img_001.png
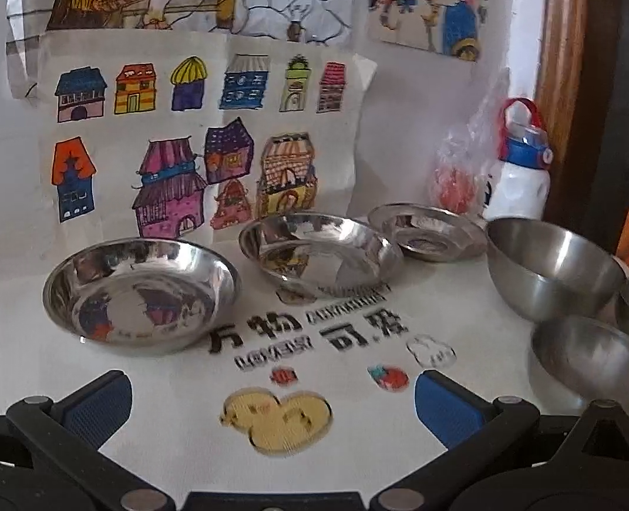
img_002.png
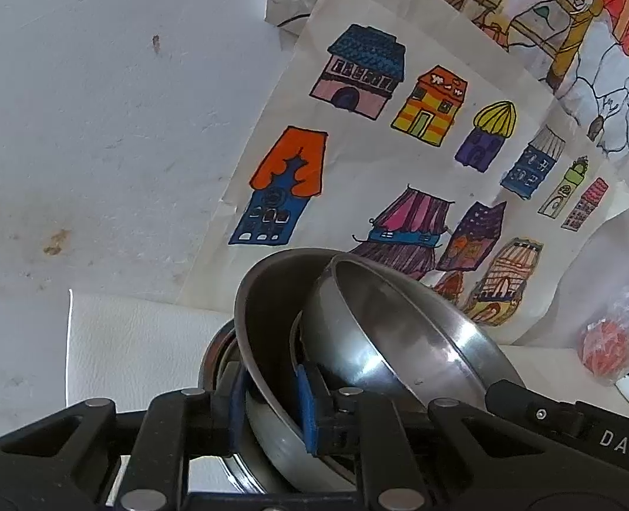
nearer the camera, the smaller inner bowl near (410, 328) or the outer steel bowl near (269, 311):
the outer steel bowl
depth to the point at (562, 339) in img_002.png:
0.513 m
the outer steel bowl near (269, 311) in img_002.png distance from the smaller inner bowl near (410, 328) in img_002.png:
0.089 m
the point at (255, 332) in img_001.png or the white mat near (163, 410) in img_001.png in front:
the white mat near (163, 410) in img_001.png
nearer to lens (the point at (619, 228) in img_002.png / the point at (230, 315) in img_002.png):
the point at (230, 315) in img_002.png
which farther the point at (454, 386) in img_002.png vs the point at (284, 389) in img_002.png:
the point at (454, 386) in img_002.png
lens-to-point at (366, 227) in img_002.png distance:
0.285 m
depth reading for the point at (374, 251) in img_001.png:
0.488 m
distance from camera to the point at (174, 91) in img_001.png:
0.388 m
